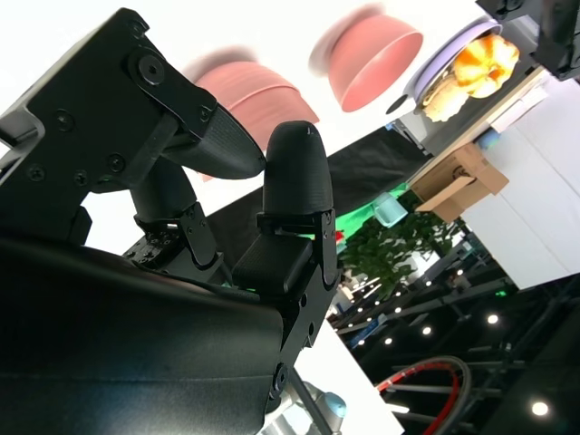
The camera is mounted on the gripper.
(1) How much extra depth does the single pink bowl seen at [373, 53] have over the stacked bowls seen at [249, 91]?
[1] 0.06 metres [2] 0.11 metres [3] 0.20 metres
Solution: 1
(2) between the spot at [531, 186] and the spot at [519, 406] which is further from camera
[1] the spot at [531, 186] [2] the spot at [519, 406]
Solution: 2
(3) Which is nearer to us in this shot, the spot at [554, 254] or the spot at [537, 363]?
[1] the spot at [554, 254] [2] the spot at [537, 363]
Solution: 1
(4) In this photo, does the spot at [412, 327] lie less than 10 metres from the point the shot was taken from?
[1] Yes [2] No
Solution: 1
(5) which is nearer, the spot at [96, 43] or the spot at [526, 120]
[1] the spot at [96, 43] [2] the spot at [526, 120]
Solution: 1
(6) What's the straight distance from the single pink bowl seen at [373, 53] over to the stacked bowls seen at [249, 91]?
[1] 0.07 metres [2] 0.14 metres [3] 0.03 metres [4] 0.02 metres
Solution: 2
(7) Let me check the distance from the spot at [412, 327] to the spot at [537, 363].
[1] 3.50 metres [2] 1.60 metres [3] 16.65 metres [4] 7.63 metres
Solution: 2
